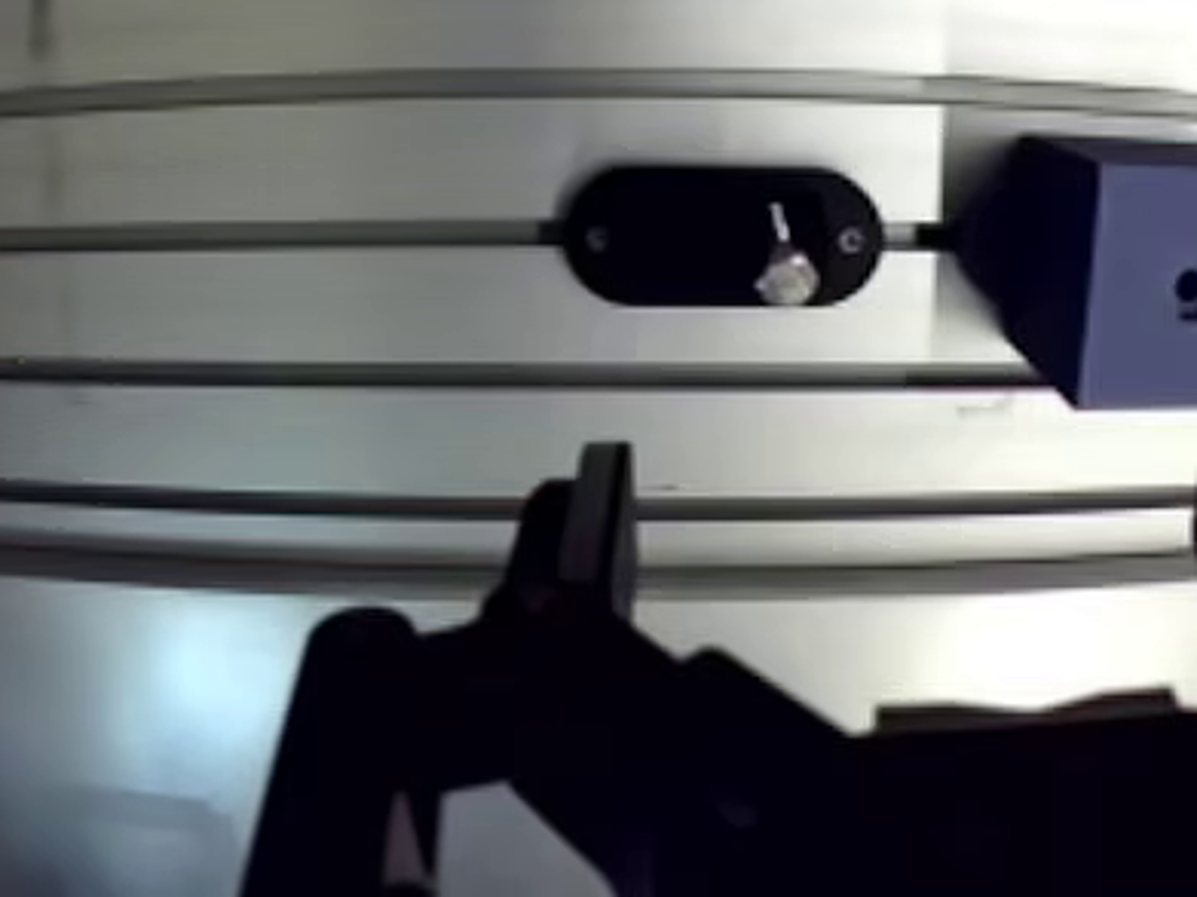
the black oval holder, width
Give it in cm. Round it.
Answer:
My estimate is 4 cm.
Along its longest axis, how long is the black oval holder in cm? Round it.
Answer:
Around 11 cm, longest side.
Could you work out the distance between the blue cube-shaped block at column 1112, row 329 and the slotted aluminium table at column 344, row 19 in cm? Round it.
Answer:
approx 26 cm
